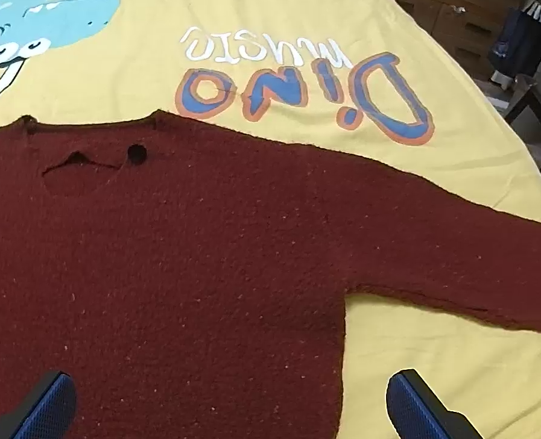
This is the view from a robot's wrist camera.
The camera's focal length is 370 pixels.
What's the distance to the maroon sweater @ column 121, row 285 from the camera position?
29.4 centimetres

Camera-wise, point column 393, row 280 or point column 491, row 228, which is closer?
point column 393, row 280

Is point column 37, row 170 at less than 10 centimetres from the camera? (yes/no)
no

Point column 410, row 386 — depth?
9.4 centimetres

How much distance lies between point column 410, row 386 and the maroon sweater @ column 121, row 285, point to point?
26.0 centimetres

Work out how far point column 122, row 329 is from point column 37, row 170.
21.3 centimetres

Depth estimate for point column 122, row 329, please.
27.4 centimetres

